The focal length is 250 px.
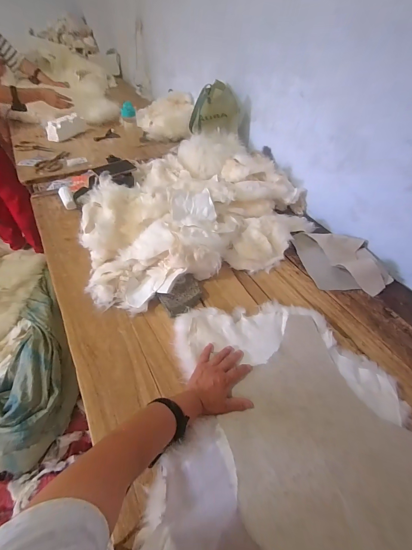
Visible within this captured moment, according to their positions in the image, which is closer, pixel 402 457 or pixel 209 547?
pixel 209 547

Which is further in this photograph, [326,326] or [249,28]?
[249,28]

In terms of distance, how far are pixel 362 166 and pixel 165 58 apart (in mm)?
1680

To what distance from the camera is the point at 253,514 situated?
0.400 m

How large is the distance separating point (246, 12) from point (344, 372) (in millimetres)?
1453

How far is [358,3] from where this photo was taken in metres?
0.689

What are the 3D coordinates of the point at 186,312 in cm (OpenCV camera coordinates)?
(-5.1, 10.0, 66.4)

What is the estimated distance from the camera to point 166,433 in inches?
15.47

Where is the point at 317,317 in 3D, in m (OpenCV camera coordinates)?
(0.291, 0.110, 0.656)

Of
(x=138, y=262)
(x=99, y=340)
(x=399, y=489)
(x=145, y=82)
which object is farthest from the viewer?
(x=145, y=82)

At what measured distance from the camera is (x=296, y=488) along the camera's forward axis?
1.386ft

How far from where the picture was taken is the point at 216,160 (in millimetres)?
1072

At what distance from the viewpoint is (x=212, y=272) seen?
75.7cm

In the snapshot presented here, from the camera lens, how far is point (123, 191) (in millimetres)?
855

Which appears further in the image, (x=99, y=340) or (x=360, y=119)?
(x=360, y=119)

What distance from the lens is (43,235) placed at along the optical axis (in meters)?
0.865

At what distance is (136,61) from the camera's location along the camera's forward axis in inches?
83.07

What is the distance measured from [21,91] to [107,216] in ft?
3.917

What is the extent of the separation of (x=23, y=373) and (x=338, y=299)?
1138 millimetres

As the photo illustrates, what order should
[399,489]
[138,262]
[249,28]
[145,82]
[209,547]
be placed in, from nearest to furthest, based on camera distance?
[209,547] → [399,489] → [138,262] → [249,28] → [145,82]

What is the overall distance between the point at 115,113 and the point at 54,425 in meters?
1.752

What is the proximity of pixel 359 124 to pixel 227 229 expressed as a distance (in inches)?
21.78

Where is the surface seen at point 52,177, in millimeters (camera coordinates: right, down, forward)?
(-713, -452, 1169)
